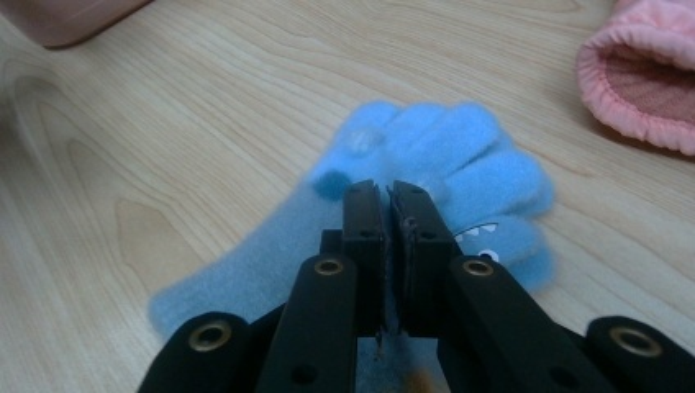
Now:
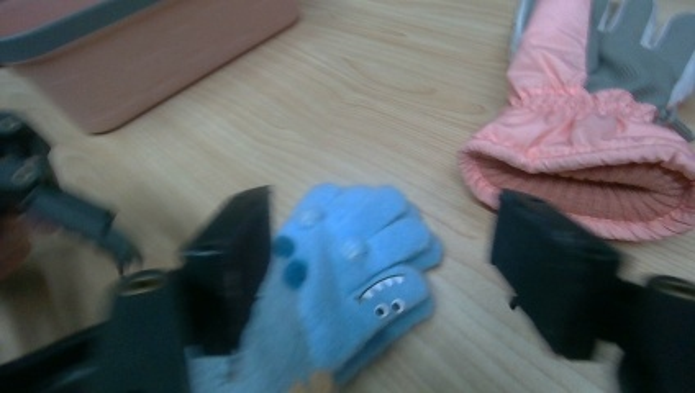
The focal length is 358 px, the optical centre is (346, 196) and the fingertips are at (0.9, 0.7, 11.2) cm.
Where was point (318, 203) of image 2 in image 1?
[372, 124]
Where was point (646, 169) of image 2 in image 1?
out of view
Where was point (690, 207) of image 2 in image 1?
out of view
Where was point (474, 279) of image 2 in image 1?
[599, 232]
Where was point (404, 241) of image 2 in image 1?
[503, 186]
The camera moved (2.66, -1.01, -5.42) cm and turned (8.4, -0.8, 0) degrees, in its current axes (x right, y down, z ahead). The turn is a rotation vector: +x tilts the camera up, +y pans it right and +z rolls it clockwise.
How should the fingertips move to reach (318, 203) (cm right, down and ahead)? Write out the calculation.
Match in image 1: (372, 124)
Lens distortion: small
Without the rotation = (372, 124) rotated by (-8.4, 0.8, 0) degrees = (377, 177)
Disparity in x = 377 − 318 = 59 px
Pixels from centre = 377 − 346 = 31 px
Depth = (focal length × move right − pixels from centre × move ahead) ÷ disparity = (358 × 2.66 − 31 × (-5.42)) ÷ 59 = (952.28 − (-168.02)) ÷ 59 = 1120.3 ÷ 59 = 19.0 cm
Right of the camera = (x − centre x) × depth ÷ focal length = (318 − 346) × 19.0 ÷ 358 = -1.5 cm
Down from the camera = (y − centre y) × depth ÷ focal length = (203 − 196) × 19.0 ÷ 358 = 0.4 cm
Offset = (right, down, depth) − fingertips = (-1.5, 0.4, 19.0) − (0.9, 0.7, 11.2) = (-2.4, -0.3, 7.8) cm
Between the fingers? no
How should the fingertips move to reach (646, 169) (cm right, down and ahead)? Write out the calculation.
Match in image 1: out of view, so can't triangulate
Depth by eye ≈ 14.4 cm
Right of the camera = (x − centre x) × depth ÷ focal length = (646 − 346) × 14.4 ÷ 358 = 12.1 cm
Down from the camera = (y − centre y) × depth ÷ focal length = (169 − 196) × 14.4 ÷ 358 = -1.1 cm
Offset = (right, down, depth) − fingertips = (12.1, -1.1, 14.4) − (0.9, 0.7, 11.2) = (11.2, -1.8, 3.2) cm
Between the fingers? no
